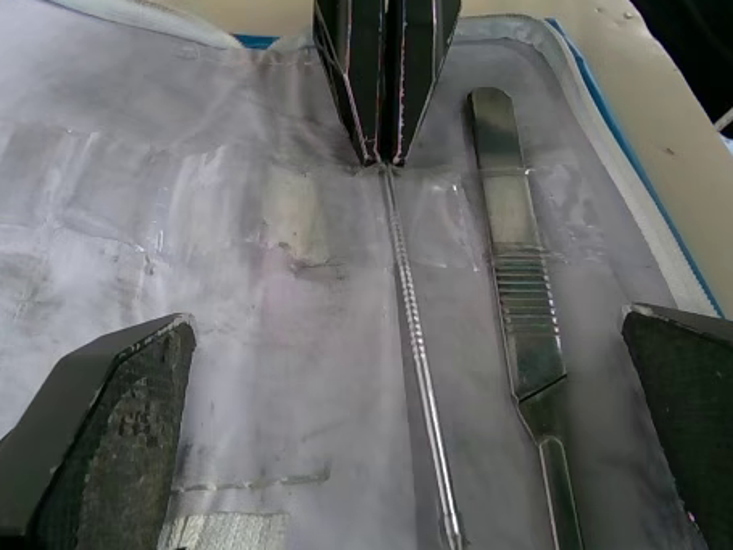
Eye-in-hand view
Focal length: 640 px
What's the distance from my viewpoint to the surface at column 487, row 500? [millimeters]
87mm
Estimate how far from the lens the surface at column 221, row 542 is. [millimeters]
81mm
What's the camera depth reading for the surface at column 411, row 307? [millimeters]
110mm
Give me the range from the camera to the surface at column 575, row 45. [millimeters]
186mm
